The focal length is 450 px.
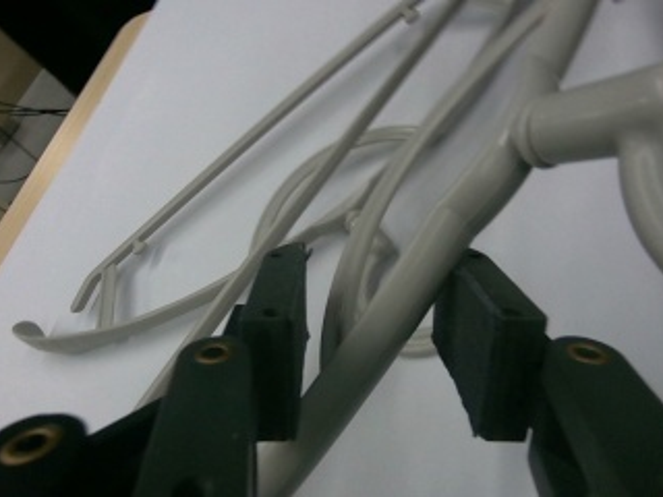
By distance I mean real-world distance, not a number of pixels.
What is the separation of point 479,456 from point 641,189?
0.135 meters

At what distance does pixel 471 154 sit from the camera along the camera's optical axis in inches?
9.37

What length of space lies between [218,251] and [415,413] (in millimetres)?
156

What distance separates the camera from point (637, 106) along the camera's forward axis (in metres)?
0.064

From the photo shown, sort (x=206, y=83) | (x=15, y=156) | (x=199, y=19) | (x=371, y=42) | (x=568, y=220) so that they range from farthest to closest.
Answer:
1. (x=15, y=156)
2. (x=199, y=19)
3. (x=206, y=83)
4. (x=371, y=42)
5. (x=568, y=220)

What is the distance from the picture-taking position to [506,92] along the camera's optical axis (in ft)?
0.816

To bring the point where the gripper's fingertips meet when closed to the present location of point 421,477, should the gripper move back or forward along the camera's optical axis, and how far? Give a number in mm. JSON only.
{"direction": "forward", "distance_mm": 58}

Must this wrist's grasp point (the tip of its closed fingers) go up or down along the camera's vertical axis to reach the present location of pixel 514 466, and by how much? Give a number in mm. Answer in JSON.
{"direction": "down", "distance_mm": 71}

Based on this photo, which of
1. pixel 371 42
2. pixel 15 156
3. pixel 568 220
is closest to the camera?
pixel 568 220

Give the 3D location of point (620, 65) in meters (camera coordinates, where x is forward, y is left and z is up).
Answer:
(0.226, -0.148, 0.094)

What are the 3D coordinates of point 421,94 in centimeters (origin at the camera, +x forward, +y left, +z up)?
(27.5, -5.5, 9.5)

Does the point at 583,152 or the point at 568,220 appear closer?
the point at 583,152

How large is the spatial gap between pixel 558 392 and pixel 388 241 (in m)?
0.164

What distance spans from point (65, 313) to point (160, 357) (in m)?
0.104

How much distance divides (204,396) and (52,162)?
518 millimetres

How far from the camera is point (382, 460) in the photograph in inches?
7.09

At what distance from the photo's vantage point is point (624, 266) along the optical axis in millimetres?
179

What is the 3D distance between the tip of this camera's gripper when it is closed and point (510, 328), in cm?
4.6

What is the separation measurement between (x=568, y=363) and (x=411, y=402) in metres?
0.131

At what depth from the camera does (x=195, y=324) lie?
25.7 cm

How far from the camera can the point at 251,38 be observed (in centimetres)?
39.5

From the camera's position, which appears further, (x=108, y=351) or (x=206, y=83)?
(x=206, y=83)

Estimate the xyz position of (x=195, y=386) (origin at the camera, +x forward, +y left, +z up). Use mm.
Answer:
(63, 19, -19)

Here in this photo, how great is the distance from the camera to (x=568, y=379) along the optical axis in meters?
0.062

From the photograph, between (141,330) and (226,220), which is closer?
(141,330)

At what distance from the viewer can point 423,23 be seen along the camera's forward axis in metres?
0.307

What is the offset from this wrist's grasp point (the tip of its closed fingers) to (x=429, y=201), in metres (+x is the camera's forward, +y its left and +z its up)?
(0.120, -0.040, 0.032)
